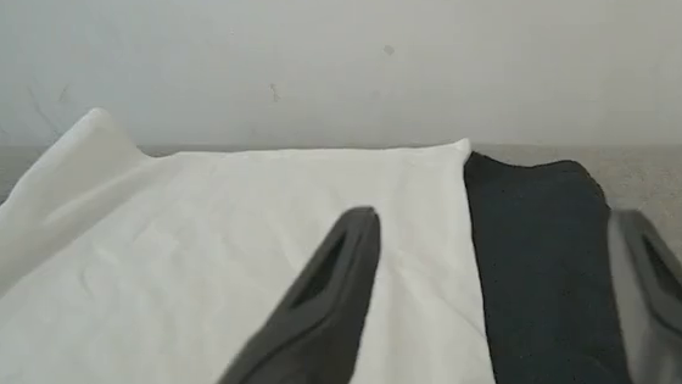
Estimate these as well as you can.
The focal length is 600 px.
Q1. Depth estimate for the surface at <202, 50>, please.
(A) 47.1 inches
(B) 25.2 inches
A1. (B)

Q2. Tell me the distance between the camera and the surface at <605, 64>.
(A) 4.5 inches
(B) 21.5 inches
(C) 9.8 inches
(D) 46.9 inches
A2. (B)

Q3. dist the surface at <266, 1> to the surface at <605, 64>?
(A) 13.1 inches
(B) 1.3 inches
(C) 6.0 inches
(D) 2.8 inches
A3. (A)

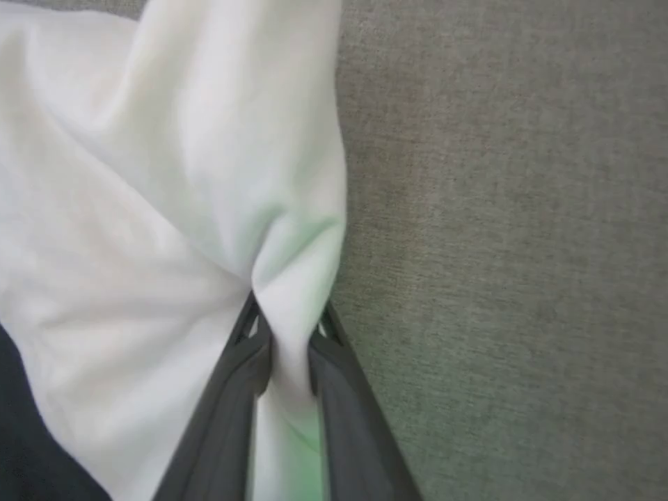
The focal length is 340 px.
Q4. Depth estimate for the surface at <316, 351>, please.
(A) 1.9 inches
(B) 3.1 inches
A4. (B)

Q5. Tell me the distance between the camera and the surface at <644, 214>.
(A) 5.2 inches
(B) 17.5 inches
(C) 11.6 inches
(D) 7.7 inches
A5. (A)

Q6. dist the surface at <578, 463> to the surface at <480, 374>?
(A) 0.4 inches
(B) 0.8 inches
(C) 1.7 inches
(D) 0.2 inches
A6. (C)

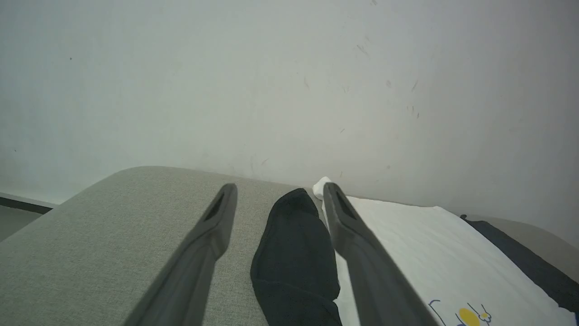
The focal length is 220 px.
Q7. Depth estimate for the surface at <429, 125>, please.
(A) 70.8 inches
(B) 22.5 inches
(C) 39.9 inches
A7. (B)

Q8. Tell me the distance between the camera and the surface at <47, 259>.
(A) 20.3 inches
(B) 10.1 inches
A8. (B)

Q9. dist the surface at <294, 158> to the surface at <234, 78>?
(A) 10.3 inches
(B) 7.0 inches
A9. (A)

